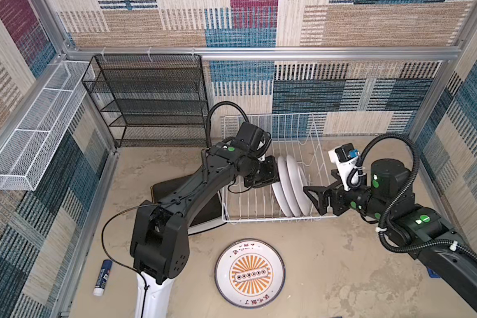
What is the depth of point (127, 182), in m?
1.112
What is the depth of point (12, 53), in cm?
75.3
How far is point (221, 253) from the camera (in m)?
0.914
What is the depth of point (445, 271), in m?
0.495
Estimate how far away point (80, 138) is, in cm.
105.2
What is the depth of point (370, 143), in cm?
60.8
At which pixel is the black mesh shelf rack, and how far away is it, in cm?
(134, 94), 109.7 cm
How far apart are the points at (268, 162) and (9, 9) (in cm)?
72.6
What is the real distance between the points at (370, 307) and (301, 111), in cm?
69.2
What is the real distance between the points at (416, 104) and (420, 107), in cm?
1.9
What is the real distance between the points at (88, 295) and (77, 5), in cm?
79.7
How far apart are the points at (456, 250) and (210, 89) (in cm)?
86.0
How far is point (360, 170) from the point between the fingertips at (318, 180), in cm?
13.7
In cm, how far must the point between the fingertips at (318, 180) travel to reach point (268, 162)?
14.5
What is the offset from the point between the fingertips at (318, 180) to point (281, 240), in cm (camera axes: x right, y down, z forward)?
-7.0, 19.0, 20.1
